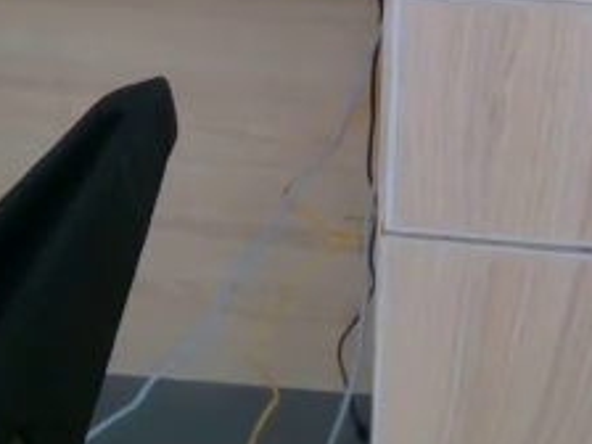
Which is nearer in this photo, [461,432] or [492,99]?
[492,99]

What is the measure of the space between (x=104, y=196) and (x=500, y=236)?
0.323 m

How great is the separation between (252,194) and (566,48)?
713mm

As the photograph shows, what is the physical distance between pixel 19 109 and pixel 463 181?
0.737 metres

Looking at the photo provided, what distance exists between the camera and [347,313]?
1127mm

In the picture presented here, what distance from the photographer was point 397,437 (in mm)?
524

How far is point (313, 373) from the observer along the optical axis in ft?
4.036

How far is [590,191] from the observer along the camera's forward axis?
1.241 feet

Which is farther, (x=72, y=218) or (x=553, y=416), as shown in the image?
(x=553, y=416)

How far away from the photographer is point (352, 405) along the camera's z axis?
1.209 meters

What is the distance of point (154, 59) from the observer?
926 millimetres

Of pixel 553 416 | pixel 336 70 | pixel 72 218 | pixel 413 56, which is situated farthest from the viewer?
pixel 336 70

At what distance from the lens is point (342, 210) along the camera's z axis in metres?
1.009

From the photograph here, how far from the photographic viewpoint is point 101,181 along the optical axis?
108 millimetres

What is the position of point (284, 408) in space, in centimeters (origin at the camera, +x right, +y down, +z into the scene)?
(-0.9, 24.9, 121.7)

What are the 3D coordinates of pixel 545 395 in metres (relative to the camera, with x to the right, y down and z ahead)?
(0.140, 0.098, 0.482)

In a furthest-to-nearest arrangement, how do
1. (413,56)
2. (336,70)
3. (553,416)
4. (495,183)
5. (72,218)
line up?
(336,70)
(553,416)
(495,183)
(413,56)
(72,218)

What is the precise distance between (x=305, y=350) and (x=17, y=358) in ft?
3.686

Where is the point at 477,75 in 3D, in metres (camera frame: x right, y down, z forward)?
(0.074, -0.059, 0.346)

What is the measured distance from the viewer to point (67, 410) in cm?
10.2

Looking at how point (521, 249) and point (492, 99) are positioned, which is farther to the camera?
point (521, 249)

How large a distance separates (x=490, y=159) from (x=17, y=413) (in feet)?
1.016

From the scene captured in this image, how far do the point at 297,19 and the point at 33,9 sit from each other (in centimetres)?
27.2
